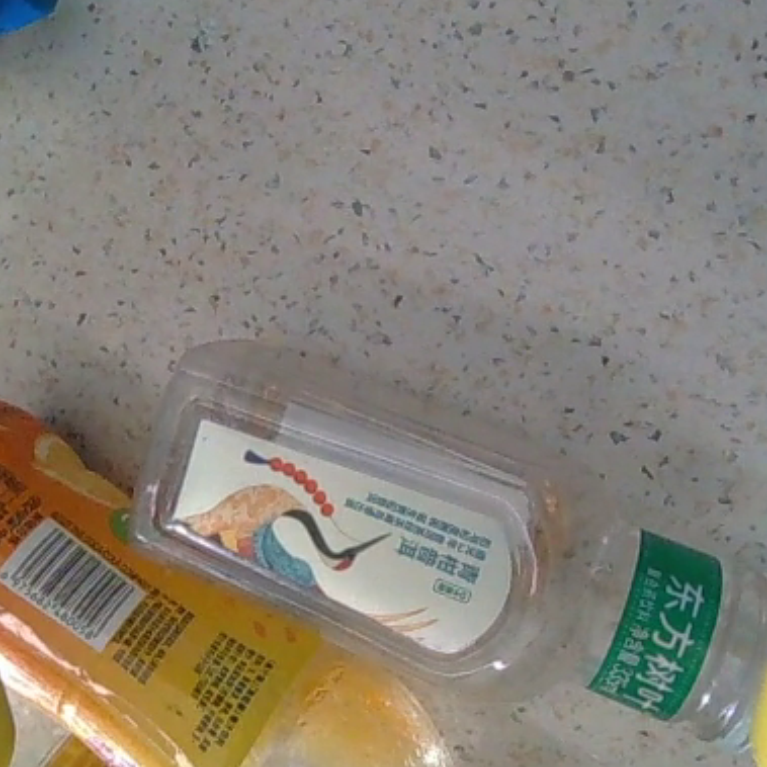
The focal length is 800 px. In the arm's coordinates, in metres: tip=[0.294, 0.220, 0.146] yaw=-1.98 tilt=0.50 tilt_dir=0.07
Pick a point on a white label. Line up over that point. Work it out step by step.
White label: pixel (407, 559)
Spot straight below the gripper: (465, 564)
Offset right in the picture ≈ -0.012 m
Offset up in the picture ≈ 0.000 m
Picture right, in the arm's axes = (cos(yaw), sin(yaw)) = (cos(-1.98), sin(-1.98)) = (-0.398, -0.917)
Picture up, in the arm's axes = (-sin(yaw), cos(yaw)) = (0.917, -0.398)
Move = offset right · picture right + offset up · picture up = -0.012 · (-0.398, -0.917) + 0.000 · (0.917, -0.398) = (0.005, 0.011) m
Goal = tip + move = (0.294, 0.220) + (0.005, 0.011) = (0.299, 0.231) m
Distance to move = √(0.005² + 0.011²) = 0.012 m
Already lined up (within 0.02 m)? 0.012 < 0.02, so yes
